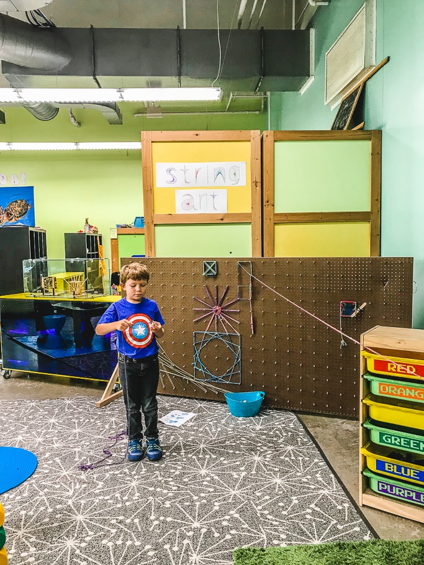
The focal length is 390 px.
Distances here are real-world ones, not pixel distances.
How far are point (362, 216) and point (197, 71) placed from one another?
134 inches

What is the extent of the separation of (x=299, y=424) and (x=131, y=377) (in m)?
1.42

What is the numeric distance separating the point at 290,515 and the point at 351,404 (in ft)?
4.64

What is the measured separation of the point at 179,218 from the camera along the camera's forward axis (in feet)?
12.1

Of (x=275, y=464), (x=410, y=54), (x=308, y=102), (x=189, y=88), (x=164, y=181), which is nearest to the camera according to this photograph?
(x=275, y=464)

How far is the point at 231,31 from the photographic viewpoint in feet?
17.4

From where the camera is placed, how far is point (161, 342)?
377cm

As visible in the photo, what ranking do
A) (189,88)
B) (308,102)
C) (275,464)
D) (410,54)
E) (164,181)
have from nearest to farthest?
(275,464), (410,54), (164,181), (189,88), (308,102)

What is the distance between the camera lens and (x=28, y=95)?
459 cm

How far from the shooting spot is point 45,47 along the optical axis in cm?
492

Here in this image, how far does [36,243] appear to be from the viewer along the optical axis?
666cm

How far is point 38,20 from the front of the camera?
5.44 meters

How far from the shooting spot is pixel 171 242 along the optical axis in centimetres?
377

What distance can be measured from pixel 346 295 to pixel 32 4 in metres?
4.27

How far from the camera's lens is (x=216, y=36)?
17.5 ft

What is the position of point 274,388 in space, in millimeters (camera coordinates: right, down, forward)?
(550, 938, 3426)

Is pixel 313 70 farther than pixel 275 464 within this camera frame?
Yes

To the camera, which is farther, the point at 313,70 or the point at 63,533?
the point at 313,70

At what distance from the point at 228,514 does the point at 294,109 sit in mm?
6073

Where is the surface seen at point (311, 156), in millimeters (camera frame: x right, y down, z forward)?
(913, -1156, 3553)

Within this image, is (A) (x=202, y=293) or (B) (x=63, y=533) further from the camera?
(A) (x=202, y=293)

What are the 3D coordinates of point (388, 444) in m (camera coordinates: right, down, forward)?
(0.93, 0.85, 2.03)

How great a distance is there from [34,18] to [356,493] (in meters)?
6.29
